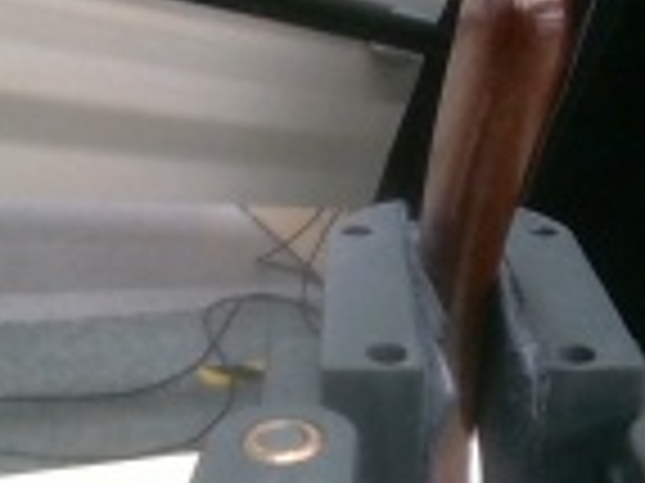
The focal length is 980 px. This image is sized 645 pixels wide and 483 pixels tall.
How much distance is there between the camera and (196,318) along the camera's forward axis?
1961 mm

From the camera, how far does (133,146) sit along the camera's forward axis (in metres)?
1.660

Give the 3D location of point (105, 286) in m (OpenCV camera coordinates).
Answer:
(-0.414, 0.086, 1.894)

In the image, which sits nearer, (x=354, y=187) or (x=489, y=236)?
(x=489, y=236)

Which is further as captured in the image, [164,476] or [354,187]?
[354,187]

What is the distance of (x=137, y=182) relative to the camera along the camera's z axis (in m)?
1.711

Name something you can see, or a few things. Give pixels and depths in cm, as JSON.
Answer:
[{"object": "spoon", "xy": [489, 169], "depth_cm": 8.6}]

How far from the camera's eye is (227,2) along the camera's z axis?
1092 mm

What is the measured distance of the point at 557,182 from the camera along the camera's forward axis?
1562mm

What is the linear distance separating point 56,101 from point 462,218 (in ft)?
4.935

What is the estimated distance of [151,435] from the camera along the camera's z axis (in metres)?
1.588

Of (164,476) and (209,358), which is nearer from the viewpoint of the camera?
(164,476)

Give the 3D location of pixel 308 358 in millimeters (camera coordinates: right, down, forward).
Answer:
(-1, 10, 86)

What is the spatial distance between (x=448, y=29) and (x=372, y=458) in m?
1.312

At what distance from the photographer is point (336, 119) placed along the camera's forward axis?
6.318 feet

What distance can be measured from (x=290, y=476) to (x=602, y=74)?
1515 millimetres

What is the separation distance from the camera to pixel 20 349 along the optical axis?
165.2 centimetres
